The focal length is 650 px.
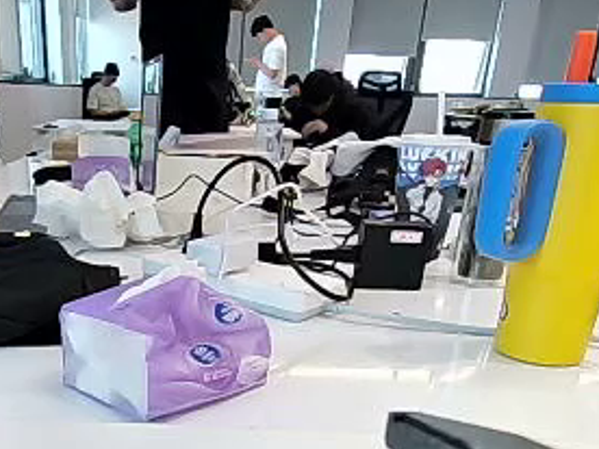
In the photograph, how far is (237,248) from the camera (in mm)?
699

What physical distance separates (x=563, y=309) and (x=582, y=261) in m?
0.039

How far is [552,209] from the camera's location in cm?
55.2

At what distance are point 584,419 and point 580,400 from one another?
38mm

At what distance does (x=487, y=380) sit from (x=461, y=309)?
19.1cm

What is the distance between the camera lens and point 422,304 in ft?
2.372

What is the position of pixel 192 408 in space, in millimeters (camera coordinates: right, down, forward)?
(-70, 122, 425)

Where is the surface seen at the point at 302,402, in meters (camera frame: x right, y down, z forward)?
(0.004, 0.124, 0.457)

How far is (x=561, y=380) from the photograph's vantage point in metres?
0.542

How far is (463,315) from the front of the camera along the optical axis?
698 mm

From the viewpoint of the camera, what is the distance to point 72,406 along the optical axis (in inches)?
16.07

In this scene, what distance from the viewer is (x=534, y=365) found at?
22.53 inches

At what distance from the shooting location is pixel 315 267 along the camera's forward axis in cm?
80.0

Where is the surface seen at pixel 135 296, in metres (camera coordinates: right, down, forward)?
(-0.108, 0.045, 0.429)

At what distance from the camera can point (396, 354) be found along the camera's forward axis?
569 mm

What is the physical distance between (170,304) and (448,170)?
0.561 metres

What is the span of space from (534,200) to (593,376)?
5.85 inches
